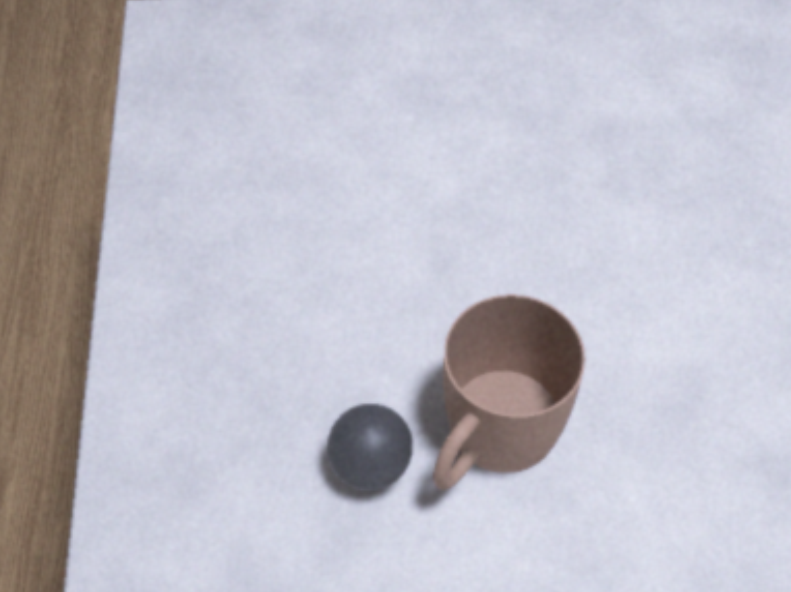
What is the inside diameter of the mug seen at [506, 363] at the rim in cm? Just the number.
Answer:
8.5
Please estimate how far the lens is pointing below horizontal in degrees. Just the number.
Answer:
56
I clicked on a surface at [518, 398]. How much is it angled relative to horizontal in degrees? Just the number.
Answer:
0
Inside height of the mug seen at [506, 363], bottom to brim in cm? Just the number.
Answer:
8.8
